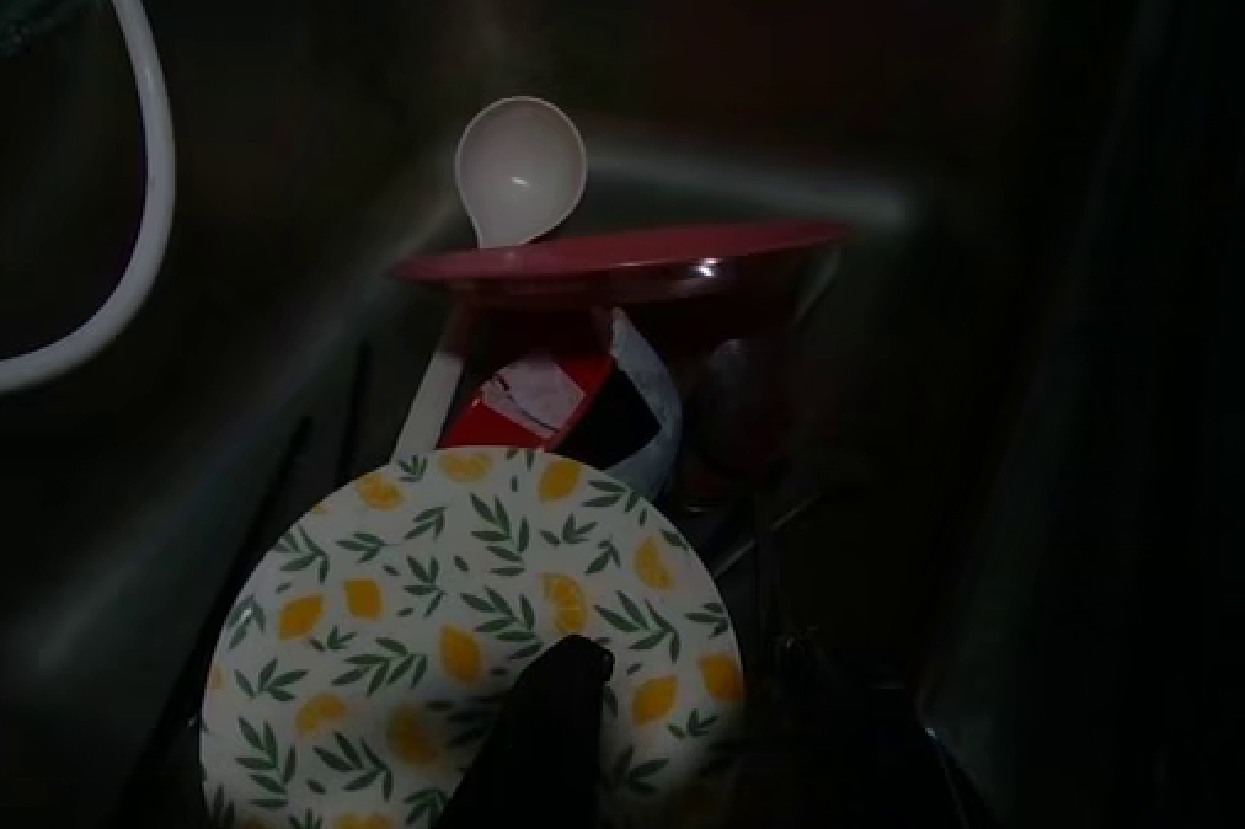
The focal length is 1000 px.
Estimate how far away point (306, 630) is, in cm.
35.1
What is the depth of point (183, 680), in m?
0.39
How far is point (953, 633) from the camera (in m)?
0.16
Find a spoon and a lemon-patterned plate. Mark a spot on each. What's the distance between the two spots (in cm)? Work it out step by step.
Spoon: at (522, 151), depth ≈ 54.7 cm
Lemon-patterned plate: at (385, 628), depth ≈ 35.3 cm
Offset in the image plane ≈ 24.3 cm
Depth offset = 54.7 − 35.3 = 19.4 cm
Straight-line distance = √(offset in the image plane² + depth offset²) = √(24.3² + 19.4²) = 31.1 cm
